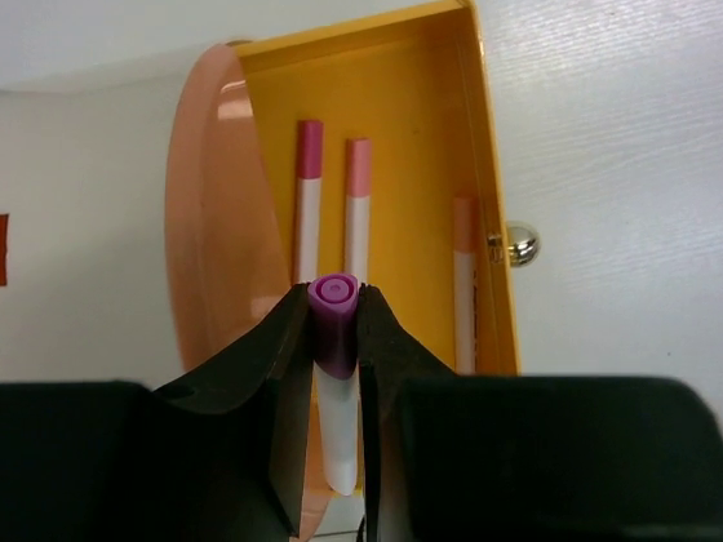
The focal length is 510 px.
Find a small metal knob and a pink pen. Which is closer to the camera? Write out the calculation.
Small metal knob: pixel (524, 239), depth ≈ 23.4 cm
Pink pen: pixel (332, 296), depth ≈ 12.7 cm
Compare the depths: 12.7 < 23.4
Closer: pink pen
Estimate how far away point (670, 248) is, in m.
0.366
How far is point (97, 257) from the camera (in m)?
0.143
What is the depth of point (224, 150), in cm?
16.7
